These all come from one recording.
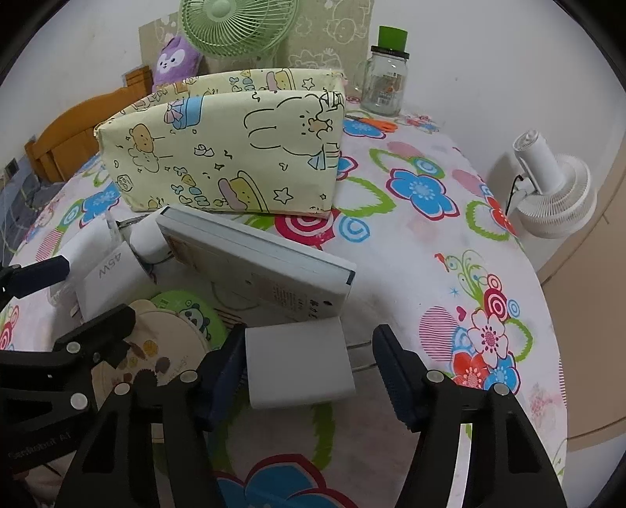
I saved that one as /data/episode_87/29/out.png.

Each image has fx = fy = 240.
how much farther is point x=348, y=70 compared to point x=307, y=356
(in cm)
31.0 centimeters.
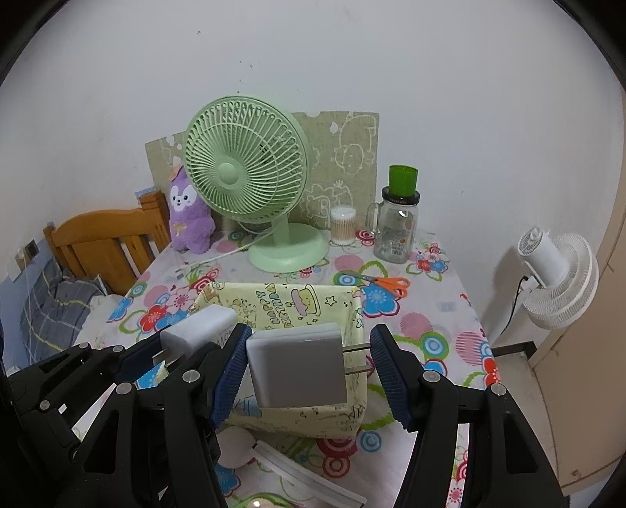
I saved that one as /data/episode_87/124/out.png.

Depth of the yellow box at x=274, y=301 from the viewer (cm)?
29.8 centimeters.
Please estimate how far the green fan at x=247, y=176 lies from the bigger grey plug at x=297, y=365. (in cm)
28.2 centimeters.
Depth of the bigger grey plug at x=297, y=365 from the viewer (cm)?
10.3 centimeters.
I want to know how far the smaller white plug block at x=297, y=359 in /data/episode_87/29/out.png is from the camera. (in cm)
10.3 centimeters.
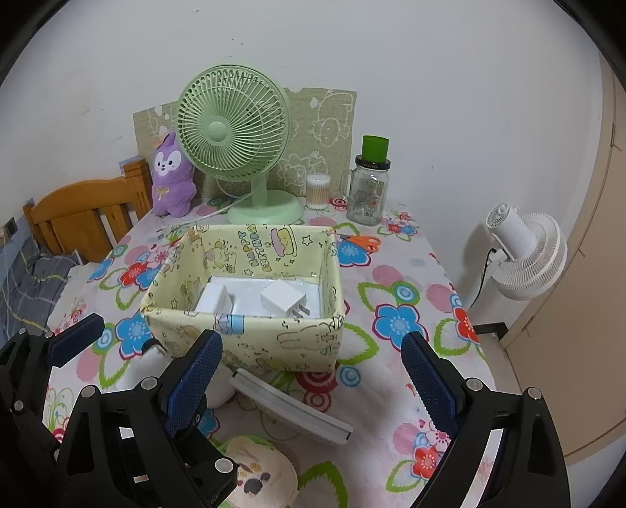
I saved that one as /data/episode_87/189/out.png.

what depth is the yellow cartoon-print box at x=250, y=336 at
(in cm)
19.8 centimeters.
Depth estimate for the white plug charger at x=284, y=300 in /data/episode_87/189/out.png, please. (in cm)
29.5 centimeters.
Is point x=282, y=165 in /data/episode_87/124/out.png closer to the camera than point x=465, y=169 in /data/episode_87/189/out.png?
Yes.
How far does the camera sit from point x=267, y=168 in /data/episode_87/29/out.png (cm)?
14.6 centimeters.
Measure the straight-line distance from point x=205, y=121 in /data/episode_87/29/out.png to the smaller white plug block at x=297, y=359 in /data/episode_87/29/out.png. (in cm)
14.3 centimeters.
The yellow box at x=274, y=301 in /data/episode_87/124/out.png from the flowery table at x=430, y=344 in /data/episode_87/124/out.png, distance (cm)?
23.3 centimeters.
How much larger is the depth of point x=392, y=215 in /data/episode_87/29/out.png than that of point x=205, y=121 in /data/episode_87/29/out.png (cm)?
7.8 centimeters.
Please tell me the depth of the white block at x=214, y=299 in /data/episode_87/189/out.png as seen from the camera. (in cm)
26.5 centimeters.
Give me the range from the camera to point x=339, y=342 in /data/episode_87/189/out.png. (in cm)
21.4 centimeters.
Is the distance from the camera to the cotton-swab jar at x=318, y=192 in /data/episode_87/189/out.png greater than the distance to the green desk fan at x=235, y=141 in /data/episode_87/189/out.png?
Yes.
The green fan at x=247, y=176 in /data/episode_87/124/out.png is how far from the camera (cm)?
31.1 centimeters.
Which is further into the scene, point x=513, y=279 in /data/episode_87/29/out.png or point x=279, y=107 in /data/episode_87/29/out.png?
Point x=513, y=279 in /data/episode_87/29/out.png.
